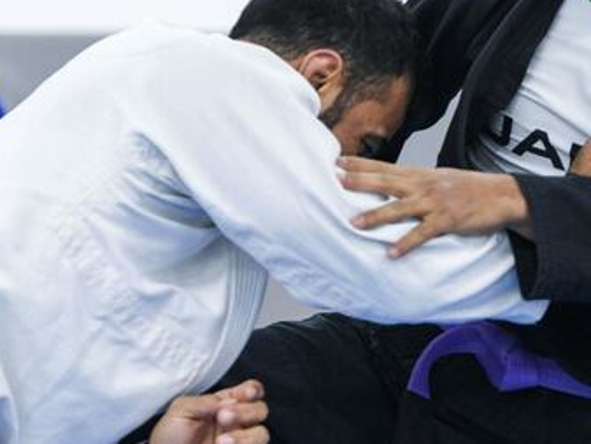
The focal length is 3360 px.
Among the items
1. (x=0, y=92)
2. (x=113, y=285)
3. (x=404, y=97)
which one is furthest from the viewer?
(x=0, y=92)

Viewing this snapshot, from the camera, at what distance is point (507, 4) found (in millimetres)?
4316

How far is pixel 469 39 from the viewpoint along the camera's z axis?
4.31 metres

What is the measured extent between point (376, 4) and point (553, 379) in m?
0.53

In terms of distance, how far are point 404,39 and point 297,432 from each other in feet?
1.79

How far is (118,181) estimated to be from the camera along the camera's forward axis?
3.28 meters

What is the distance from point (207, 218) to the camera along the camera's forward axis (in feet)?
11.3

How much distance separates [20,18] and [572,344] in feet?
20.4

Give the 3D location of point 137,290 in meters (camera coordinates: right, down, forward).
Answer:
(-0.15, 0.07, 3.30)

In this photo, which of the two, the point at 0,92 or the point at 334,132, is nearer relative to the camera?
the point at 334,132

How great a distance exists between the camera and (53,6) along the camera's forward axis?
32.8ft

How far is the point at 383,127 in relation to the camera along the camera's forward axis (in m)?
3.84

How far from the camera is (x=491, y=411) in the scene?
415 cm

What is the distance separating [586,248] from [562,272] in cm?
4

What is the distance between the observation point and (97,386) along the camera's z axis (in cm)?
331

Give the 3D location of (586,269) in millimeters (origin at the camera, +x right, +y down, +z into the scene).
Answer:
(304, 50, 3506)

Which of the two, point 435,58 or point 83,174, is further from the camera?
point 435,58

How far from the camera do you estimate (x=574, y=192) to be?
11.8 feet

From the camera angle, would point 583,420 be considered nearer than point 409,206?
No

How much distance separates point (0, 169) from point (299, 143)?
0.30 meters

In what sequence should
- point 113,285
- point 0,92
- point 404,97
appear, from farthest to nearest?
point 0,92, point 404,97, point 113,285

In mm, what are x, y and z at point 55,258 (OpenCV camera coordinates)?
(-229, 35, 3222)

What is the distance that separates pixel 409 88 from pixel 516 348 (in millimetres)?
342
